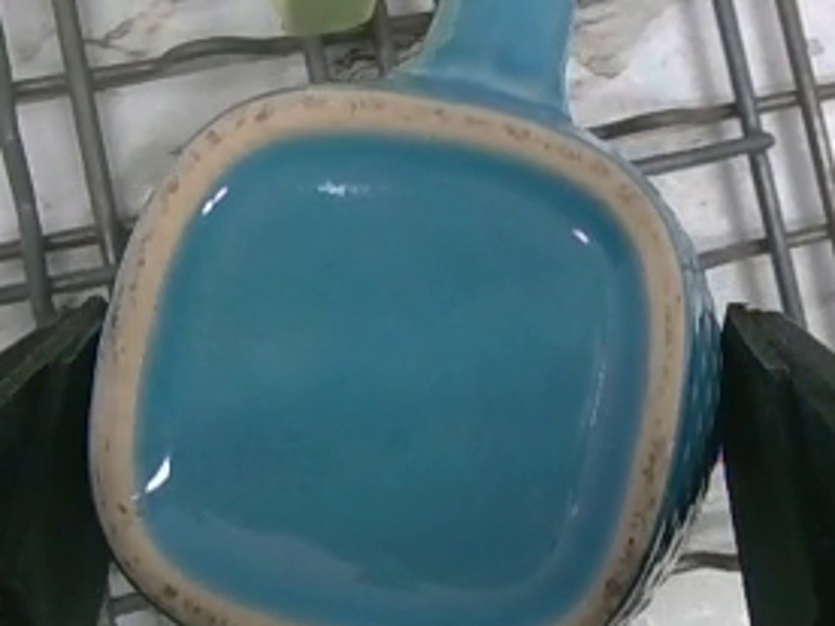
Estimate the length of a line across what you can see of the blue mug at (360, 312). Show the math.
Physical span: about 5.4 cm
Opposite edges: (99, 385), (676, 225)
Span in pixels = sqrt((676 - 99)^2 + (385 - 225)^2) = 599 px
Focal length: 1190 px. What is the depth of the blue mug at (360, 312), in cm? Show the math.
Distance = focal length * physical span / span in pixels = 1190 * 5.4 / 599 = 10.7 cm
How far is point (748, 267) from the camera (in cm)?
24.4
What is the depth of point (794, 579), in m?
0.11
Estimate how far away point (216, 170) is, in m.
0.11
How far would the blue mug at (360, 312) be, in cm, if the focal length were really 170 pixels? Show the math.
Distance = focal length * physical span / span in pixels = 170 * 5.4 / 599 = 1.5 cm
